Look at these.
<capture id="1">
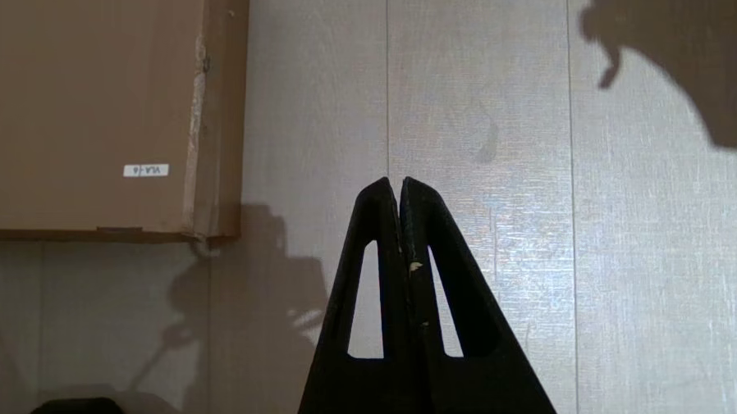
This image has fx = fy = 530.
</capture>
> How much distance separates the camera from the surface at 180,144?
about 17.2 in
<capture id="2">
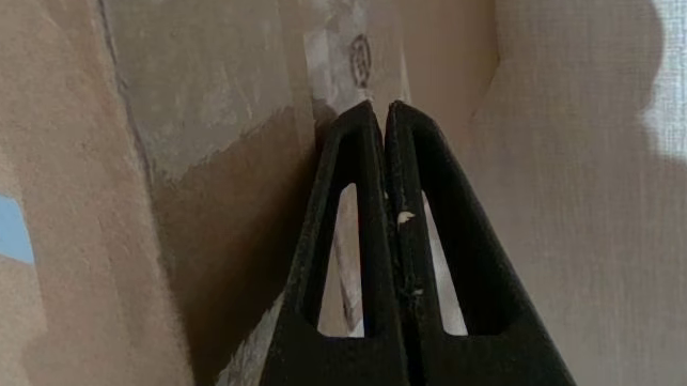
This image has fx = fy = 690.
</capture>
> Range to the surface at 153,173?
about 3.3 in
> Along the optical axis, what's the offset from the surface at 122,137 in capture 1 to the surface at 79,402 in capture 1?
about 4.4 in
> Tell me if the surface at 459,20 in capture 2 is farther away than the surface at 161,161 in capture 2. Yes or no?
yes
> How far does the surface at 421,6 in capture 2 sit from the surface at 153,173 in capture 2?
about 4.0 in
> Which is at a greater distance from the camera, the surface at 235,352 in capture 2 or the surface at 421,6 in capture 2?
the surface at 421,6 in capture 2
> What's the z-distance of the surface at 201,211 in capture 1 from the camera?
about 17.8 in
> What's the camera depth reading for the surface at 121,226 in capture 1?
about 16.8 in
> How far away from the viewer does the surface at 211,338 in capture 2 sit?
about 3.9 in
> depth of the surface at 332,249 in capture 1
about 23.4 in
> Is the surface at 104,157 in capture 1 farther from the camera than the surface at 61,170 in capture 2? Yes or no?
yes
